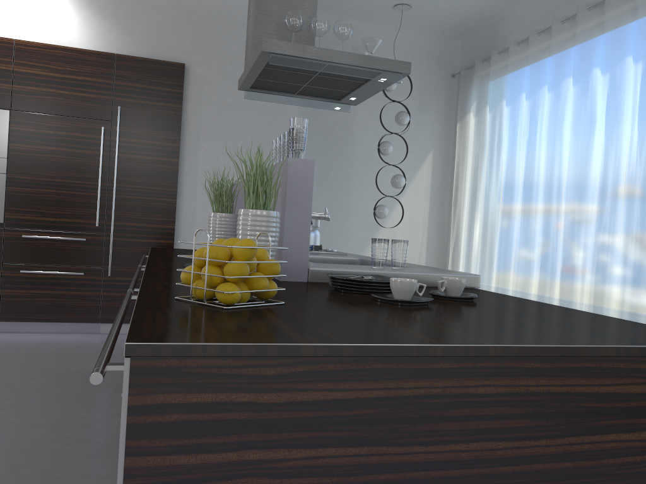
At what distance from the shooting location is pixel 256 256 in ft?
4.56

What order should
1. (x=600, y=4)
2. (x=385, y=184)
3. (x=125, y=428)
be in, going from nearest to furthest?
(x=125, y=428) → (x=600, y=4) → (x=385, y=184)

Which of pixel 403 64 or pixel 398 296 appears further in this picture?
pixel 403 64

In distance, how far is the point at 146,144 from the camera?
5040 millimetres

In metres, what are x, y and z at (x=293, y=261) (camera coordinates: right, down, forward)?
(-0.11, 0.07, 2.03)

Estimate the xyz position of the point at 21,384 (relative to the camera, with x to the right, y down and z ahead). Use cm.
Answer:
(-182, 86, 338)

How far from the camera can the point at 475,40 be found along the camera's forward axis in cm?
658

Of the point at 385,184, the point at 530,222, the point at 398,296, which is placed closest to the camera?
the point at 398,296

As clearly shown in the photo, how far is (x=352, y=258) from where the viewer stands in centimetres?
316

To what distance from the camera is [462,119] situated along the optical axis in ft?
21.6

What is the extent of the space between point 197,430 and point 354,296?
0.85 meters

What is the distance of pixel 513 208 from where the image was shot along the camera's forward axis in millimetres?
5611

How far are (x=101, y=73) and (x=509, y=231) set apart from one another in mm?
4129

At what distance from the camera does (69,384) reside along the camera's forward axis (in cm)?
345

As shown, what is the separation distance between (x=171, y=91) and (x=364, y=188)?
8.31 feet

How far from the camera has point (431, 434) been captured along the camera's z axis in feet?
3.26

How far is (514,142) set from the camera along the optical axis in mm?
5630

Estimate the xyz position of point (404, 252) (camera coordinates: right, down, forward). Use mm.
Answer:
(332, 42, 2274)

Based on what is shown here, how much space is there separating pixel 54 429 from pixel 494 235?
4559 mm

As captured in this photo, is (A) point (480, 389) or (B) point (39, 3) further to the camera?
(B) point (39, 3)

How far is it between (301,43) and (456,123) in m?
3.77

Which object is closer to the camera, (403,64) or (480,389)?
(480,389)

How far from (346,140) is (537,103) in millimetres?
2145
